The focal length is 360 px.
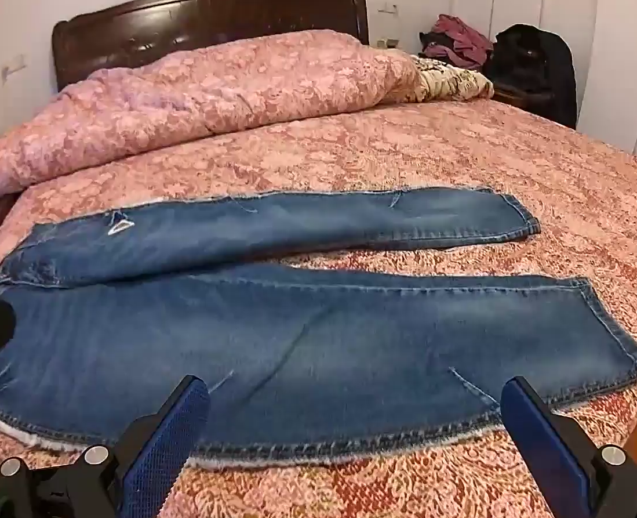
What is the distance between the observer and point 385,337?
11.58 inches

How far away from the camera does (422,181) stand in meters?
0.574

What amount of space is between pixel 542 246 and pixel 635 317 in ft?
0.545

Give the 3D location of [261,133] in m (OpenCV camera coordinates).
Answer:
(-0.142, -0.301, 0.819)

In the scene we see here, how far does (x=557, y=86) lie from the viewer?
161.0 cm

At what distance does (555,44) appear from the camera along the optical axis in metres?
1.570

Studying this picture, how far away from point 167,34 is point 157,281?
188.2cm

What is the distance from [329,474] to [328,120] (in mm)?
872

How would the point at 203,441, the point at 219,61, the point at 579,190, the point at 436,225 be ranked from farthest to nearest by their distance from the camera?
the point at 219,61 → the point at 579,190 → the point at 436,225 → the point at 203,441

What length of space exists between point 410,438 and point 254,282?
0.217 meters

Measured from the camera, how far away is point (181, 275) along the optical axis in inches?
14.74

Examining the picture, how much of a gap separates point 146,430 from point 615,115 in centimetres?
257.1

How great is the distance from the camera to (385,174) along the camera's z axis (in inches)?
23.56

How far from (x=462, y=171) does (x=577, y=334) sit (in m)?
0.426

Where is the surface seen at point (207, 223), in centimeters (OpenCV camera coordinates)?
(-14.4, -4.7, 44.7)

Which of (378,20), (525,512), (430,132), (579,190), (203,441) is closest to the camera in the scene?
(525,512)

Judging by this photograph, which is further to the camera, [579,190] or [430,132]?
[430,132]

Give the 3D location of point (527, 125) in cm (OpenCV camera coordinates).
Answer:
(71.2, -48.6, 103.5)

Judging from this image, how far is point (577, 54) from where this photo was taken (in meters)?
1.632

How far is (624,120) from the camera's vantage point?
1.493 m

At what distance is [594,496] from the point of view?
4.6 cm

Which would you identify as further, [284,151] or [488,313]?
[284,151]
